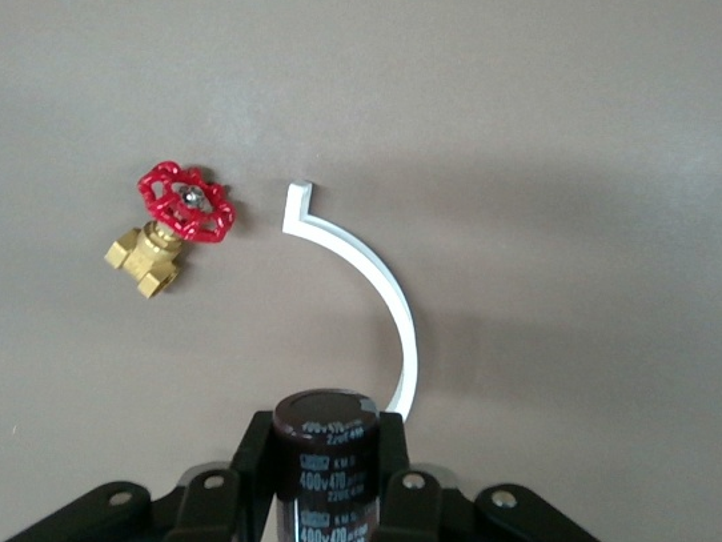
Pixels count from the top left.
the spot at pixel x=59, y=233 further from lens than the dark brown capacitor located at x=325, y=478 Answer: Yes.
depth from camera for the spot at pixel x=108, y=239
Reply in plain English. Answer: Somewhere near 30.5cm.
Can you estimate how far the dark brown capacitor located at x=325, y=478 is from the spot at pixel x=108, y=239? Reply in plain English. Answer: It's about 23.5cm.
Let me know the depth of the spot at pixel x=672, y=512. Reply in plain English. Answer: It's 30.8cm away.
